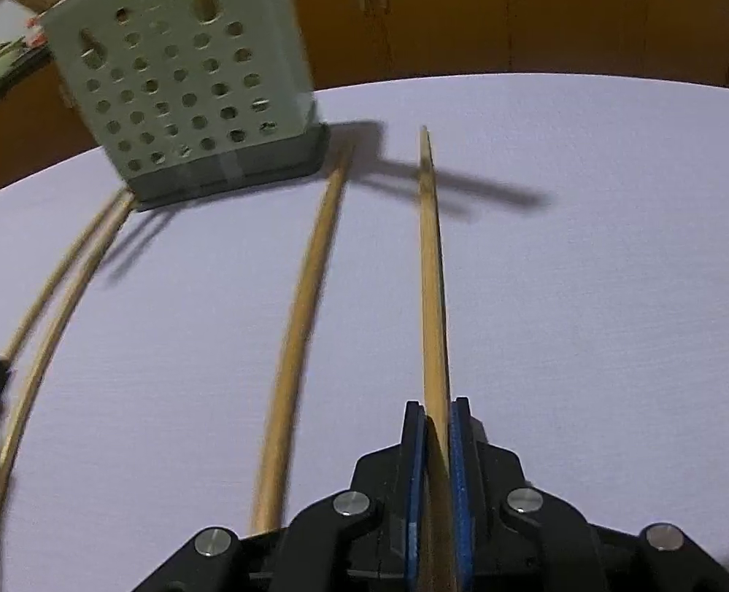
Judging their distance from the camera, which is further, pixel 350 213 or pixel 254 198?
pixel 254 198

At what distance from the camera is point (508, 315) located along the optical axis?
0.509ft

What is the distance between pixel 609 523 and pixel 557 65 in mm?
1426

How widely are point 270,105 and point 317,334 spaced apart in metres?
0.127

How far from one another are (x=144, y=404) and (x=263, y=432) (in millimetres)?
59

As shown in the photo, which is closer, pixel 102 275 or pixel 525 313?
pixel 525 313

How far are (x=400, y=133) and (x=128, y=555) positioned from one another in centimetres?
25.3

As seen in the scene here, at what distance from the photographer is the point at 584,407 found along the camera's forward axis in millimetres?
125

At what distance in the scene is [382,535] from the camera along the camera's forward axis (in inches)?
2.77

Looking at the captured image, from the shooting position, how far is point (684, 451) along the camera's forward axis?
0.345 ft

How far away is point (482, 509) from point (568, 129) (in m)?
0.230

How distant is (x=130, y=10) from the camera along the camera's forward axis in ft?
0.551

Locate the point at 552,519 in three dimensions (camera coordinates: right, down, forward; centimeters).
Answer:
(3.1, 3.9, 6.6)

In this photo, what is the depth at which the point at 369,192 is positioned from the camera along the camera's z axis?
22.2cm

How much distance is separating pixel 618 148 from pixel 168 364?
0.250 metres

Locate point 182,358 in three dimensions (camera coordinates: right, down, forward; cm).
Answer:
(-7.7, 2.5, 17.7)

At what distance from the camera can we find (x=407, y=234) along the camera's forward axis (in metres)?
0.196

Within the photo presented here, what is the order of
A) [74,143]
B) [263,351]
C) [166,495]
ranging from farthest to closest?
[74,143], [263,351], [166,495]

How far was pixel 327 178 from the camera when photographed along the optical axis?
0.787 ft

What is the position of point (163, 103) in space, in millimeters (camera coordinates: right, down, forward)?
(-114, -104, 214)

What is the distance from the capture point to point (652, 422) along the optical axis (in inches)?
4.52

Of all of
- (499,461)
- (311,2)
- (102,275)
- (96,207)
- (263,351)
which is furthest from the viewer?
(311,2)

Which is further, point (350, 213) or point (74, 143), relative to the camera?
point (74, 143)
